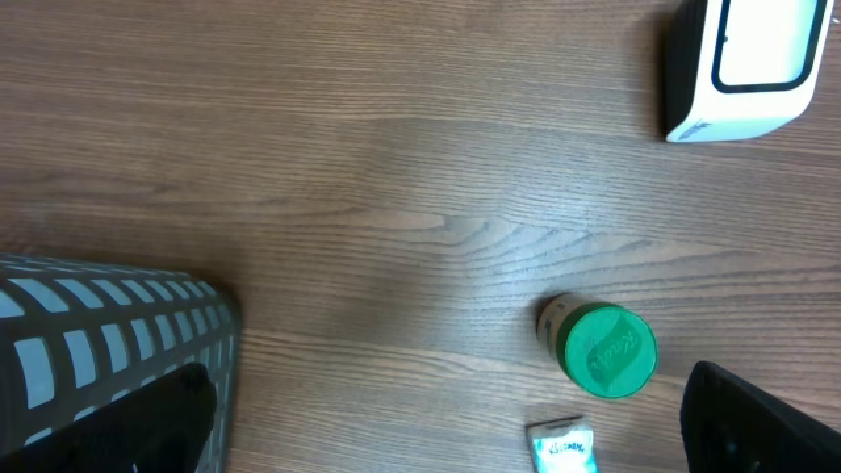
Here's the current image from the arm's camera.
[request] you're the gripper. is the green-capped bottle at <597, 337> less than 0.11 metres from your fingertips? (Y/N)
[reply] N
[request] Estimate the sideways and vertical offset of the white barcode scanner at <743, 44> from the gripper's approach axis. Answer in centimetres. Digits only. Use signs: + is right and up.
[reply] (23.5, 6.4)
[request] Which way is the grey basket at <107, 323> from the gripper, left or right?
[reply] left
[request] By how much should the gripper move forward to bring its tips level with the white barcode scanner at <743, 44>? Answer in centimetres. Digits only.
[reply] 27.0
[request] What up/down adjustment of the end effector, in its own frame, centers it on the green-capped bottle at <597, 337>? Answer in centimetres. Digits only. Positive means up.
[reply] -12.2
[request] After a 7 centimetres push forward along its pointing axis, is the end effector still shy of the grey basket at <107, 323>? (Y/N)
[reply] Y
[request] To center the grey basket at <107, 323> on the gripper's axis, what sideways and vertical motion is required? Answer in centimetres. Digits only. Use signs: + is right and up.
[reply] (-14.8, -5.3)
